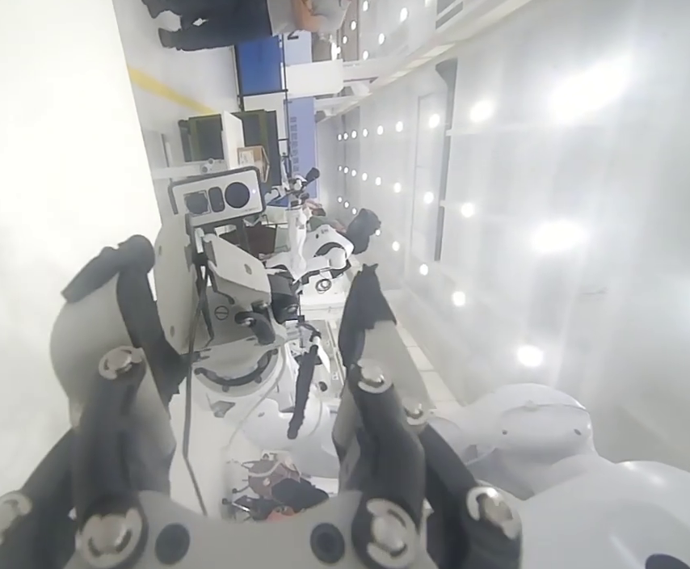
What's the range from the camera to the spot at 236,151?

It's 2.11 metres away.

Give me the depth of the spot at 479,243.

It's 5.70 metres away.

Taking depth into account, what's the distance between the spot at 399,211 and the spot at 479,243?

I get 1.80 metres.

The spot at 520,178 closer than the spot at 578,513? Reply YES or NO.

NO.

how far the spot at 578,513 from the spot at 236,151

The distance is about 2.20 metres.

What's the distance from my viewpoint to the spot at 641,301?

4.24 metres, roughly.

